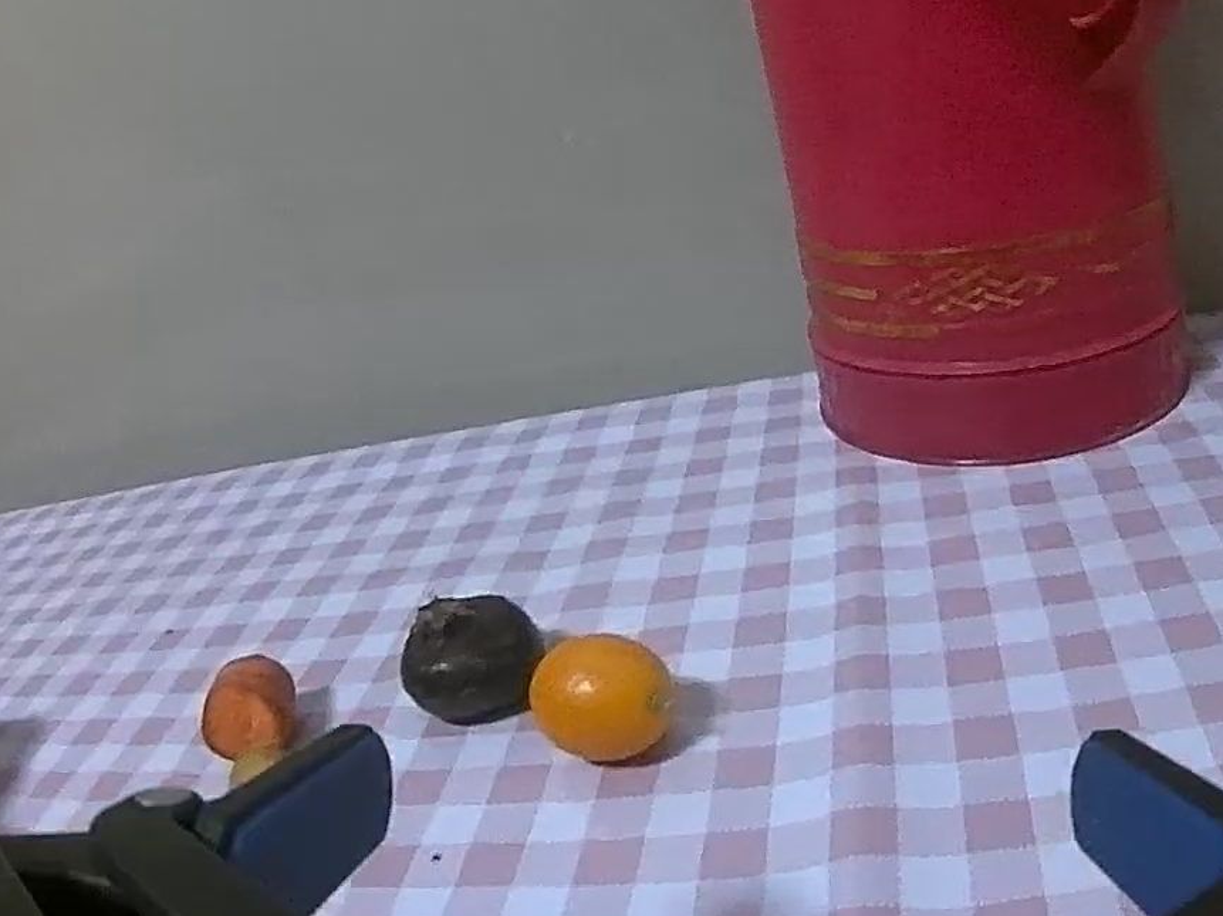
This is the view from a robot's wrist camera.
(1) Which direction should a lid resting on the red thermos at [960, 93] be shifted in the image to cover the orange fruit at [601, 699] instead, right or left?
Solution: left
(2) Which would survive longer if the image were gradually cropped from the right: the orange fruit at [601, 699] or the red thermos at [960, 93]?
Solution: the orange fruit
